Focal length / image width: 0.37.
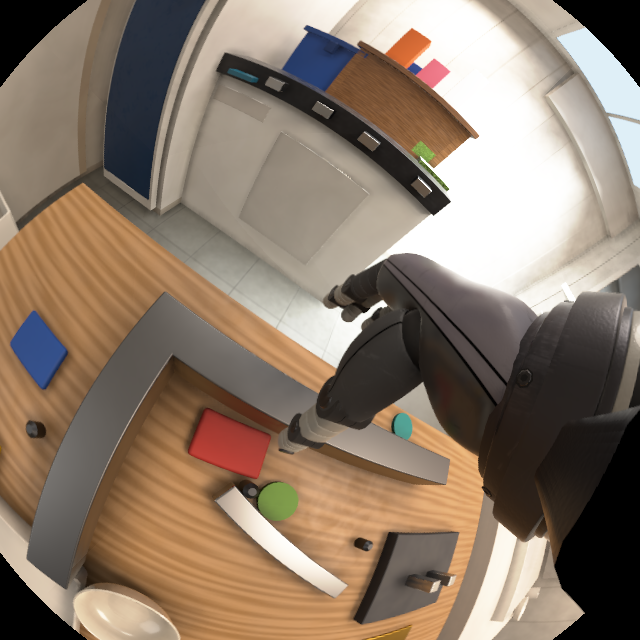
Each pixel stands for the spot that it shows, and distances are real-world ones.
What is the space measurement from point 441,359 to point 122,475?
252 millimetres

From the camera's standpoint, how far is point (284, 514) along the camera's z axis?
0.183 meters

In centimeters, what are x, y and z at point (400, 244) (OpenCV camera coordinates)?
(73.6, -69.1, 202.2)

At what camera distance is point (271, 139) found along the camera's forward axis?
0.798 metres

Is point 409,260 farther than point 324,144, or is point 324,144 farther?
point 324,144

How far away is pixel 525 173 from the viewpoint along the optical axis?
1.087 meters

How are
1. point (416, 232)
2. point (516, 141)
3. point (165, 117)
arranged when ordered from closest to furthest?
1. point (165, 117)
2. point (516, 141)
3. point (416, 232)

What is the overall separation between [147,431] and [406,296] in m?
0.230

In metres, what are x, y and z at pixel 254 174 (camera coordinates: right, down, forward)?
(-0.308, -0.685, 0.949)

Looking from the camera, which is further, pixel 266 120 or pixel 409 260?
pixel 266 120

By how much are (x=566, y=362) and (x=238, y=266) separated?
1.346 meters

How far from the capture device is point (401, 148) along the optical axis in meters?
0.732

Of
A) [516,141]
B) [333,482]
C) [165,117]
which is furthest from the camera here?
[516,141]

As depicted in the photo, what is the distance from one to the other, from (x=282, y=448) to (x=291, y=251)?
1.193m

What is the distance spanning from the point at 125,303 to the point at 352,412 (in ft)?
0.801

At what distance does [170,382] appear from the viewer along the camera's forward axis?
0.626 ft

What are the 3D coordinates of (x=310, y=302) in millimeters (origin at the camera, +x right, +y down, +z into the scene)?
(-56, -104, 1412)

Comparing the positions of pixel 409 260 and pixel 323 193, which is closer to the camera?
pixel 409 260

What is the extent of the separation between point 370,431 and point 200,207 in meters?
1.448

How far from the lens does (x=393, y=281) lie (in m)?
0.099

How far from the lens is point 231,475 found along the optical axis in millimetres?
183

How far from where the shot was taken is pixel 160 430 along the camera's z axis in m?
0.166

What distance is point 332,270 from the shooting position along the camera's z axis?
1.247 meters
